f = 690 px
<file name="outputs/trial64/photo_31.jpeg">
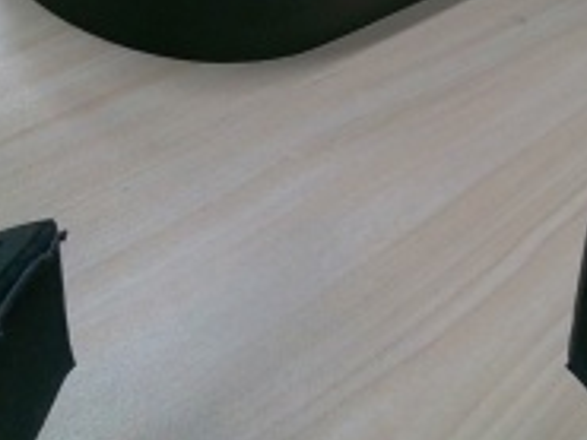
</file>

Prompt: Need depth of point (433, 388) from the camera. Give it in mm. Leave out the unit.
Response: 174

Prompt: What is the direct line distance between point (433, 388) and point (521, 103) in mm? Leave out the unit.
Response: 116

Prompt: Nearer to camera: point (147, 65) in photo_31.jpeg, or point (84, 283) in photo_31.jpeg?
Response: point (84, 283) in photo_31.jpeg

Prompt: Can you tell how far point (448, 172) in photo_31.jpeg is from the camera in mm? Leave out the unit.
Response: 216

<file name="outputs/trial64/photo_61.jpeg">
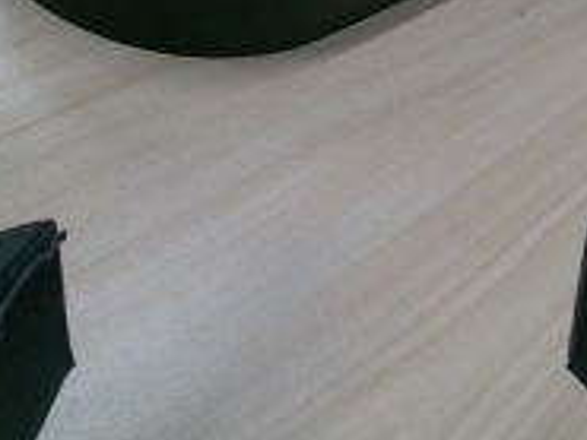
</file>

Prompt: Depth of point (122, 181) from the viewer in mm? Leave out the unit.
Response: 182

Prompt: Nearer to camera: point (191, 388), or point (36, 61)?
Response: point (191, 388)

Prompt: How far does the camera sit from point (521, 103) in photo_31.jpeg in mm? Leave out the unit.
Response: 243

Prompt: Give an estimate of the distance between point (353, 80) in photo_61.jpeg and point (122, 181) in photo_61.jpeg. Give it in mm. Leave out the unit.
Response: 85

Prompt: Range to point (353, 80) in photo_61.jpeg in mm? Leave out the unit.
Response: 225

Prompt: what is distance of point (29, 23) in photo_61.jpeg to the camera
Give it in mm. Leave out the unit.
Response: 203

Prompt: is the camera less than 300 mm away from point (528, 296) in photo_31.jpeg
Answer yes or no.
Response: yes

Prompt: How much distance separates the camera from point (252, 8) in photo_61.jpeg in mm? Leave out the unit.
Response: 201

